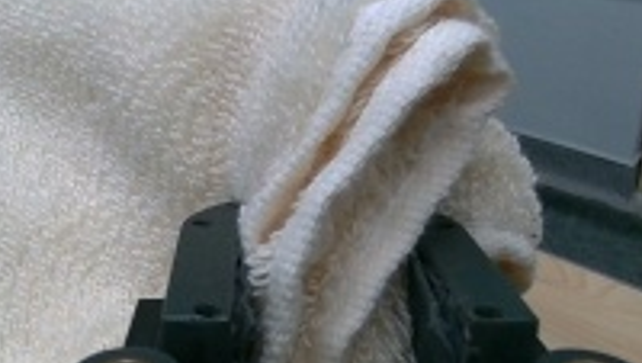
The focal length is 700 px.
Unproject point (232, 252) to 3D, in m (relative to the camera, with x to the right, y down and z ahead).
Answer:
(-0.011, 0.008, 0.082)

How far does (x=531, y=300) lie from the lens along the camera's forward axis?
48.0 cm

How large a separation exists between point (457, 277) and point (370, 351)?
1.4 centimetres

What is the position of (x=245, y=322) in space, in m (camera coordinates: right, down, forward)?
(-0.009, 0.016, 0.078)

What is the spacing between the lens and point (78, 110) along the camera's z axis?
0.323 feet

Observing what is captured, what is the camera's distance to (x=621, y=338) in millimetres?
445

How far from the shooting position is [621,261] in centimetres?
136.4

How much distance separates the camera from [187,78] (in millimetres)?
91

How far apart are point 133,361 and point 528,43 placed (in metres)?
1.497

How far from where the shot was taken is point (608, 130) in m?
1.482

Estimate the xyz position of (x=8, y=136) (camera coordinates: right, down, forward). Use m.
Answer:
(-0.049, -0.007, 0.105)

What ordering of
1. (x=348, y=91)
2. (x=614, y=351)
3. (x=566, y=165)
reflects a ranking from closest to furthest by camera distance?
(x=348, y=91), (x=614, y=351), (x=566, y=165)

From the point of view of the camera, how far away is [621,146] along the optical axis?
4.876ft

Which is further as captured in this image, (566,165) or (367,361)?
(566,165)

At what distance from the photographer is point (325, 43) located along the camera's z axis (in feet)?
0.276

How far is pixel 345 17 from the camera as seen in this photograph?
8.4 centimetres

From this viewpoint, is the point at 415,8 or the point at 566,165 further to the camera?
the point at 566,165

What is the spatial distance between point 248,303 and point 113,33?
0.139 ft

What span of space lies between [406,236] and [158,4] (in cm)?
4.5

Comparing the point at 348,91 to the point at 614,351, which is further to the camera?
the point at 614,351

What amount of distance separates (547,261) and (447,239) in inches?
17.52

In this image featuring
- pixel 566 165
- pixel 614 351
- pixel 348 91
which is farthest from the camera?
pixel 566 165

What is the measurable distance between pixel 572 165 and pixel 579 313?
1161 mm
